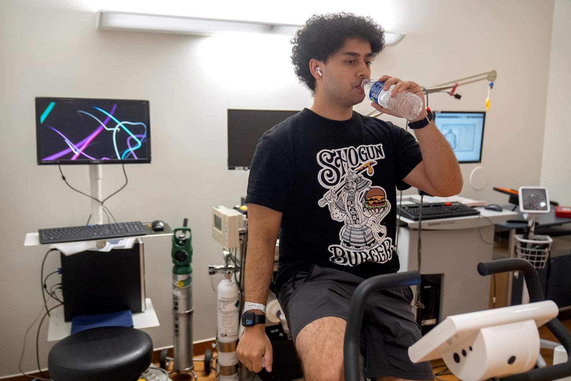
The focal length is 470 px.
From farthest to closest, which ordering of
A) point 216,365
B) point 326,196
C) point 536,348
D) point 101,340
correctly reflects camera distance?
point 216,365, point 101,340, point 326,196, point 536,348

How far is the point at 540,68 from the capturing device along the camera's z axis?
3.80 meters

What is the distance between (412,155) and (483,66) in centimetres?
235

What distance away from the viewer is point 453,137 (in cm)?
322

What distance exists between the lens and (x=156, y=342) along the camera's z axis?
9.58 ft

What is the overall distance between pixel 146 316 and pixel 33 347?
72 cm

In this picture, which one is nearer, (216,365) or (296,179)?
(296,179)

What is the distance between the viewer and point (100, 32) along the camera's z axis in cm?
252

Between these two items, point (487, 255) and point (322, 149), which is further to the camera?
point (487, 255)

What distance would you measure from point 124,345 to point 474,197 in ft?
9.09

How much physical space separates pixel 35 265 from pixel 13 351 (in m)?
0.49

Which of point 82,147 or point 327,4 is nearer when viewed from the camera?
point 82,147

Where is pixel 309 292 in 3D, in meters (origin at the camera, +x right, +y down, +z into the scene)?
(0.07, 0.30, 1.37)

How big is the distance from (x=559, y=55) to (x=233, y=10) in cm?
266

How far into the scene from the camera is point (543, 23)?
375 cm

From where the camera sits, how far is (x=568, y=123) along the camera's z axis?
3.73m

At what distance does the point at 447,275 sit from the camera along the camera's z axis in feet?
9.34

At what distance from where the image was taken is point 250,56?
2891 mm

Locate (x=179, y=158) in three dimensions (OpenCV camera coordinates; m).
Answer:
(-0.63, -0.19, 2.80)

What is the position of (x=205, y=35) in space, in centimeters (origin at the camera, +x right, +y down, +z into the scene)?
(-46, -89, 272)

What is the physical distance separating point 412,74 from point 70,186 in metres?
2.33

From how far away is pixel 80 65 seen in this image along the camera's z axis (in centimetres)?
251

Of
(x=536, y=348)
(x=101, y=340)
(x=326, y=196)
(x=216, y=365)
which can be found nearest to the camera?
(x=536, y=348)
